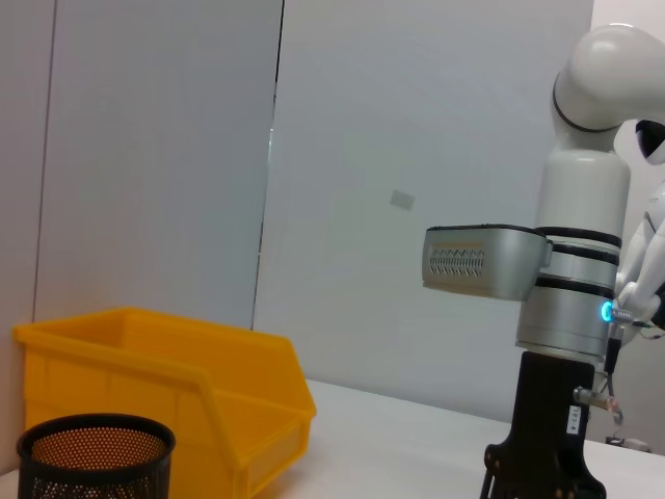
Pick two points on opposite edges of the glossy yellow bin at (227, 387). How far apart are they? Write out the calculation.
Actual size ~ 23.8 cm
Opposite edges: (24, 379), (308, 433)
Apparent size = sqrt((308 - 24)**2 + (433 - 379)**2) = 289 px
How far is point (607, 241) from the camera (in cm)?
43.7
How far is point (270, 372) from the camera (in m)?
0.575
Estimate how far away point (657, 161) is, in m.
1.928
